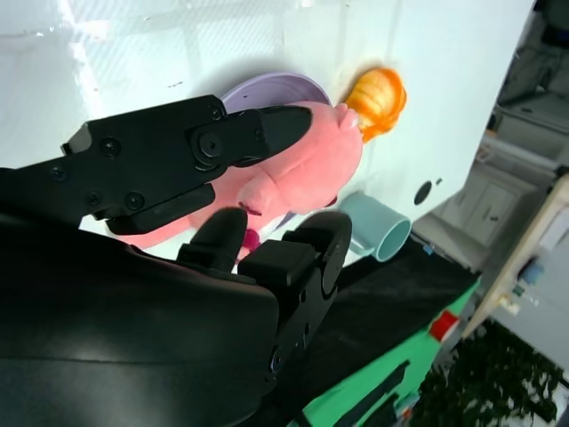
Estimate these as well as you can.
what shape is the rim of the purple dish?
round

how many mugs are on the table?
just one

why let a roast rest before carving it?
Resting lets the juices settle back into the meat so fewer run out when it's cut.

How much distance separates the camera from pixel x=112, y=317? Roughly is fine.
Depth: 57 millimeters.

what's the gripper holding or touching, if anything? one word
plushie

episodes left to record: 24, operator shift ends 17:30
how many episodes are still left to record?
24 episodes

